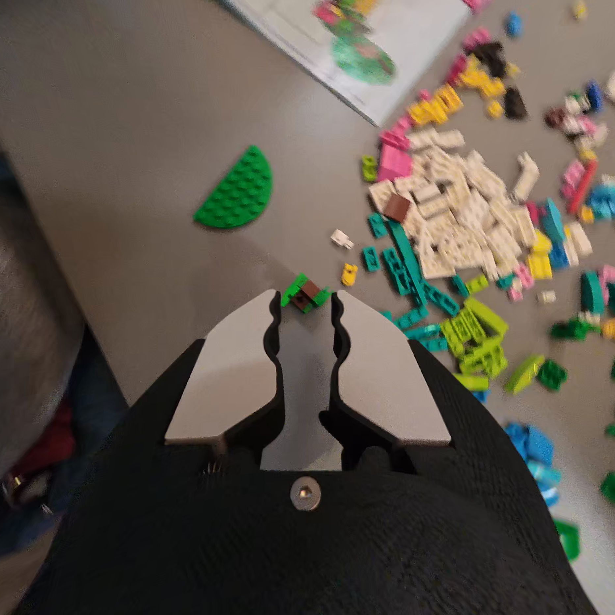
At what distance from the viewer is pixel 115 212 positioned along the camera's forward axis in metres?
0.17

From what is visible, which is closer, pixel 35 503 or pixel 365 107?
pixel 365 107

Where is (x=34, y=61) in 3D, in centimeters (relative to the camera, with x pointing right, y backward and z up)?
(-17.6, -17.2, 15.9)

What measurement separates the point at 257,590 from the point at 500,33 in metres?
0.35

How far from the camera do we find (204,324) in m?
0.17

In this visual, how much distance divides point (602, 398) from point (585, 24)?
0.979 feet

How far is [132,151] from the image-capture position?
0.571 feet

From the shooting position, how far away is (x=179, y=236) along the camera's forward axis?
0.17 metres

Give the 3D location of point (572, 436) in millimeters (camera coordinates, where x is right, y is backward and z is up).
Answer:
(189, -188, -92)

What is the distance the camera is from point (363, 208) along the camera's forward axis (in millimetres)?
187

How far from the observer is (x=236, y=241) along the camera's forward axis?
17.6 centimetres

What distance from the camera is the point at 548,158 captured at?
0.20 metres

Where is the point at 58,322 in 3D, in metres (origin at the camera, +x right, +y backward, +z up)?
(-0.194, -0.207, -0.011)

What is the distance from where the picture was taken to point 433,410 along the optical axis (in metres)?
0.07

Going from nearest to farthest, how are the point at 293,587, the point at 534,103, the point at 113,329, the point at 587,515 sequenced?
1. the point at 293,587
2. the point at 113,329
3. the point at 587,515
4. the point at 534,103

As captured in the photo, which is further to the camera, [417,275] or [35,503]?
[35,503]

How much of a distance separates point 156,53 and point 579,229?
0.32 metres

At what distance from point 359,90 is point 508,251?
157mm

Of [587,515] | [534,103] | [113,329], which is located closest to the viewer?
[113,329]

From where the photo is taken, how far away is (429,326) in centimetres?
17.8

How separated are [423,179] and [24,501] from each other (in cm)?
42.6

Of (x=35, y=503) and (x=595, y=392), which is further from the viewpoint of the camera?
(x=35, y=503)

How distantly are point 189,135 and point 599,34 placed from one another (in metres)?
0.34
